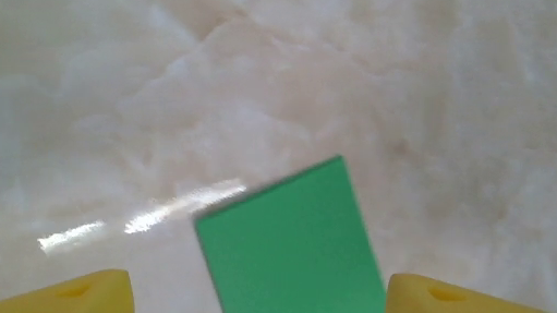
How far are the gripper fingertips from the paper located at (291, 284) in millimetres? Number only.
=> 116
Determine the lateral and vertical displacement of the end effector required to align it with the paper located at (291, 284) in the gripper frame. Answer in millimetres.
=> right 15 and down 80
